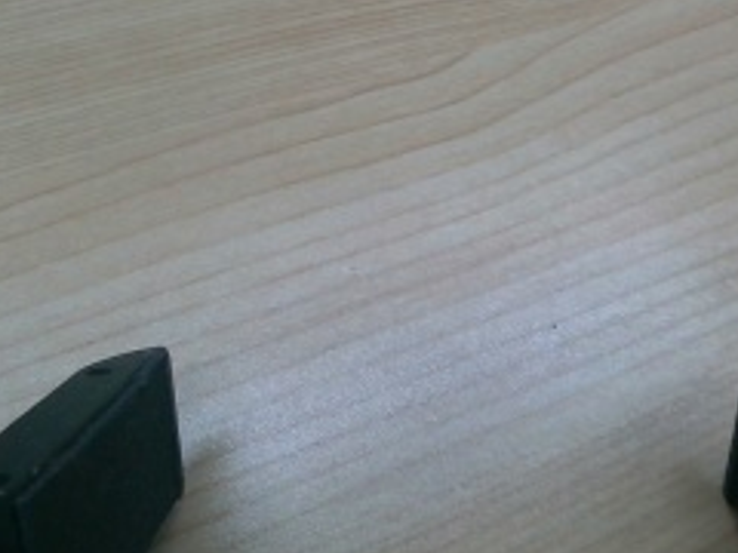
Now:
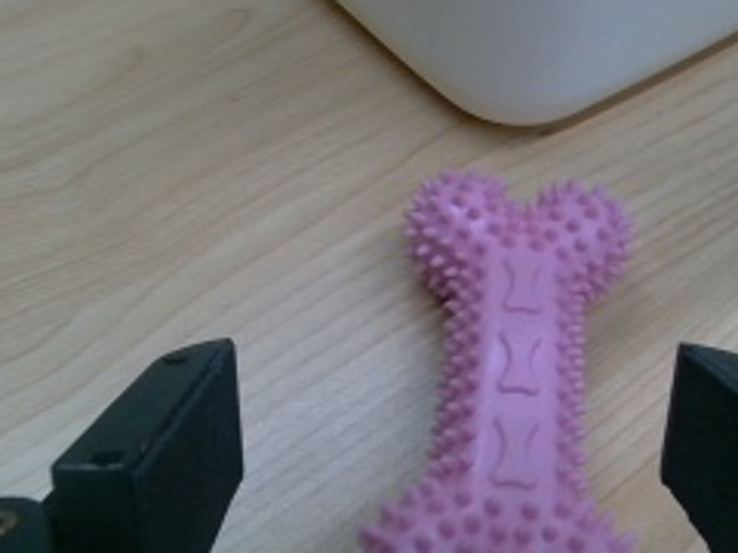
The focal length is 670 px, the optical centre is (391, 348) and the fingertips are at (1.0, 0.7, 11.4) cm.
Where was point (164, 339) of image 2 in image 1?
[584, 94]
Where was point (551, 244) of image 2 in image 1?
out of view
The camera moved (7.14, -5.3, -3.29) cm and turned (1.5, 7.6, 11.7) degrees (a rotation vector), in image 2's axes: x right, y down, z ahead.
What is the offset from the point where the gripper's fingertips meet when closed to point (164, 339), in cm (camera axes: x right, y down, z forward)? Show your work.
Match in image 1: (584, 94)
Lens distortion: small
Corrected for the turn = (584, 94) rotated by (-1.5, -7.6, -11.7) degrees = (439, 96)
Shift in x = 439 − 164 = 275 px
Pixels from centre = 439 − 391 = 48 px
Depth = (focal length × move right − pixels from centre × move ahead) ÷ shift = (670 × 7.14 − 48 × (-3.29)) ÷ 275 = (4783.8 − (-157.92)) ÷ 275 = 4941.72 ÷ 275 = 18.0 cm
Right of the camera = (x − centre x) × depth ÷ focal length = (164 − 391) × 18.0 ÷ 670 = -6.1 cm
Down from the camera = (y − centre y) × depth ÷ focal length = (339 − 348) × 18.0 ÷ 670 = -0.2 cm
Offset = (right, down, depth) − fingertips = (-6.1, -0.2, 18.0) − (1.0, 0.7, 11.4) = (-7.1, -0.9, 6.6) cm
Between the fingers? no
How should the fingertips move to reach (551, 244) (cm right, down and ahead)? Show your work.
Match in image 1: out of view, so can't triangulate
Depth ≈ 16.1 cm
Right of the camera = (x − centre x) × depth ÷ focal length = (551 − 391) × 16.1 ÷ 670 = 3.8 cm
Down from the camera = (y − centre y) × depth ÷ focal length = (244 − 348) × 16.1 ÷ 670 = -2.5 cm
Offset = (right, down, depth) − fingertips = (3.8, -2.5, 16.1) − (1.0, 0.7, 11.4) = (2.8, -3.2, 4.7) cm
Between the fingers? no
